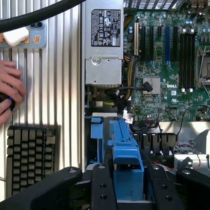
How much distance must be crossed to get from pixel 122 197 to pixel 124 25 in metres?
0.357

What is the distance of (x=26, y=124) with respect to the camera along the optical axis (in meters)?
0.480

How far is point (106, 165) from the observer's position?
11.2 cm

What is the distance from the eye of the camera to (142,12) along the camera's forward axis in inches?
17.39

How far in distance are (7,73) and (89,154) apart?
0.288m

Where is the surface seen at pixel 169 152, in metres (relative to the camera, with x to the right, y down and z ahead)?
(0.141, 0.104, 0.371)

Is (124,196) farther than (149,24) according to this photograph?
No

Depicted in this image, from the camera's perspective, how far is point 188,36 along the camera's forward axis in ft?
1.426

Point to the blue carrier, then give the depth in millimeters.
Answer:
(124, 149), 122 millimeters

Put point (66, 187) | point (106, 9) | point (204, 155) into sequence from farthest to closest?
point (204, 155)
point (106, 9)
point (66, 187)

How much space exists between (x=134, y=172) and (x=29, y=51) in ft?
1.519

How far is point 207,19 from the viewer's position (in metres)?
0.437

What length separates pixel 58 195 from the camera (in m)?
0.090

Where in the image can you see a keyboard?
(30,159)

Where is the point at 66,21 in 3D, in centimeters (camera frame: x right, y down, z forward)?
(-10.3, -22.3, 46.4)

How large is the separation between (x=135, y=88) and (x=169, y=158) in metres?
0.171

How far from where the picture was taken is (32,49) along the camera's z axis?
1.542 feet

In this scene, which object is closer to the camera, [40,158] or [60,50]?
[40,158]

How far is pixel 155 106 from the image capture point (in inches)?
17.70
